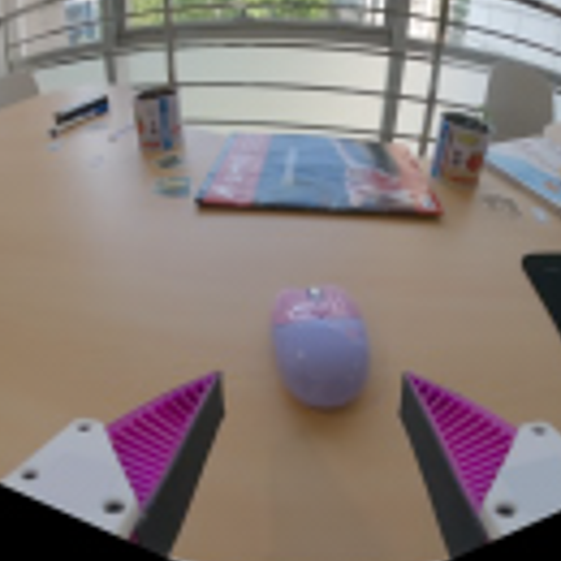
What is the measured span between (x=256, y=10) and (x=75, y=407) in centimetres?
183.1

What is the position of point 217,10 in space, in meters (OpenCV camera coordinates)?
(-0.336, -1.288, 1.472)

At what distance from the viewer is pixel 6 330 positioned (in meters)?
0.27

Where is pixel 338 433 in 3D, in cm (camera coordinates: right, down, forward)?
(3.5, 9.8, 22.5)

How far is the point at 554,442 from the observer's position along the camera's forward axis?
0.08 m

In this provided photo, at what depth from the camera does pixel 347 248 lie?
0.36 meters

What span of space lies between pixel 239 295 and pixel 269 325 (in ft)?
0.14

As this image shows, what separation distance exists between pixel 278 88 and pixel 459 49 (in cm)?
90.3

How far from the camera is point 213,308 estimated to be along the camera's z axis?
30.4cm

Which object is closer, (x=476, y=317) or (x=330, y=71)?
(x=476, y=317)

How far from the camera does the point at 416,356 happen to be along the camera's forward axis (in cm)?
26.6

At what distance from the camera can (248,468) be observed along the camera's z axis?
20.9cm

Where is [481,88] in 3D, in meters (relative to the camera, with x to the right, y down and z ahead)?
(0.960, -0.910, 1.458)

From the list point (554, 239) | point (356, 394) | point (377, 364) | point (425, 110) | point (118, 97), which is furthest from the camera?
point (425, 110)

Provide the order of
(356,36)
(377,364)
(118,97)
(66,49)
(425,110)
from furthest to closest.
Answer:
(66,49)
(425,110)
(356,36)
(118,97)
(377,364)

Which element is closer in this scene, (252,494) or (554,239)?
(252,494)

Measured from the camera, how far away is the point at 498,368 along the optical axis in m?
0.25

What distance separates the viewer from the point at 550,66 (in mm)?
1328

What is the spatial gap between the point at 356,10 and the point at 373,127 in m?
0.60

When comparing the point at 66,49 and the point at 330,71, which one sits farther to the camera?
the point at 66,49

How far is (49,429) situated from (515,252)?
461mm

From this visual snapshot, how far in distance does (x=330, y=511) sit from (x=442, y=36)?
70.63 inches

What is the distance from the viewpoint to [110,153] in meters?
0.53
